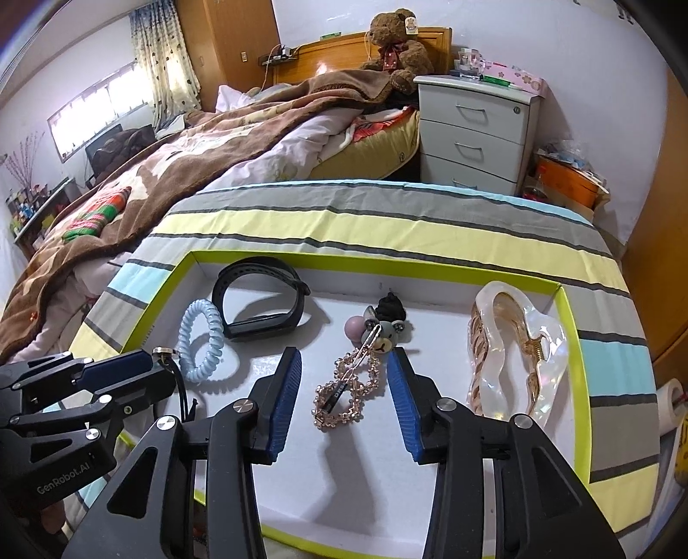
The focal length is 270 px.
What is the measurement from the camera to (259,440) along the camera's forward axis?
0.067 metres

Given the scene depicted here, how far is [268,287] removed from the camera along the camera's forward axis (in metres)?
0.197

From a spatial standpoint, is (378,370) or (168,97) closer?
(378,370)

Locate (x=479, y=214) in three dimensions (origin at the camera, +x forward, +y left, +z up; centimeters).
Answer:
(22.7, -13.4, 7.2)

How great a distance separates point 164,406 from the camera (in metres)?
0.138

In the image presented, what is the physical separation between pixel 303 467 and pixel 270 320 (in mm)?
88

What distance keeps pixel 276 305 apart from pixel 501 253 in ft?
0.607

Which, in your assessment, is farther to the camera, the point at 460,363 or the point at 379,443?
the point at 460,363

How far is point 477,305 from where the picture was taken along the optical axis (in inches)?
4.96

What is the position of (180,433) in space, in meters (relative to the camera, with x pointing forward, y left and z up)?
(0.063, 0.051, -0.045)

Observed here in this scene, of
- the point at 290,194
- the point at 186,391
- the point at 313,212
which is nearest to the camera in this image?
the point at 186,391

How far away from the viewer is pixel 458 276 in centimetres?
14.8

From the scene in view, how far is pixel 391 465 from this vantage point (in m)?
0.109

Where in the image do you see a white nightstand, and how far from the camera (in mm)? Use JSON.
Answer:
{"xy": [473, 129], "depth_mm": 672}

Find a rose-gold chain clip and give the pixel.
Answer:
(348, 387)

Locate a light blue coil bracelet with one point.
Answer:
(202, 339)

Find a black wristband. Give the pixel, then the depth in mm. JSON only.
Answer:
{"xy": [258, 301], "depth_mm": 190}

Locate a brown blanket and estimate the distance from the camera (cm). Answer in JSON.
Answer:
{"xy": [193, 163], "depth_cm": 58.9}

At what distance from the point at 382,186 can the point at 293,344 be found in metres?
0.202

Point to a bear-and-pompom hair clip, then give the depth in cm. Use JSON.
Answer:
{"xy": [378, 327], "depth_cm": 14.0}

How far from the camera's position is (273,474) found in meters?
0.110

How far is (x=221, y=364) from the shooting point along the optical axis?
157mm

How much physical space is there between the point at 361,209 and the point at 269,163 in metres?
0.398
